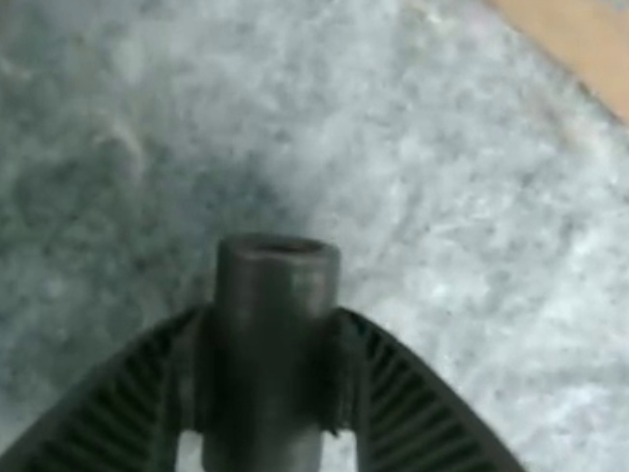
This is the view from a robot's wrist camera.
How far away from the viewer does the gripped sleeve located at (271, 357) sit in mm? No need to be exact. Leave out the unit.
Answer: 109
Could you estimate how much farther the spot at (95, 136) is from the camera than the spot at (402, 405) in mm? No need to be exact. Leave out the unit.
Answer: 26
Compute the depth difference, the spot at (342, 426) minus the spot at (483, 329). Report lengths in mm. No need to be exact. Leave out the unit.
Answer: -26
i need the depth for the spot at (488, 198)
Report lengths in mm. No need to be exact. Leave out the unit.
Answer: 139
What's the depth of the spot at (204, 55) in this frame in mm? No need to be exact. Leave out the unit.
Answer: 132
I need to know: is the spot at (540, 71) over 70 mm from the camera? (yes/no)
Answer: Yes.
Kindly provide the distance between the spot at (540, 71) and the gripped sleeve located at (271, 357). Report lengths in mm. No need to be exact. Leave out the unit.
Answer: 76
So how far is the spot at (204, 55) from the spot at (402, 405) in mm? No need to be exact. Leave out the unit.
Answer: 68
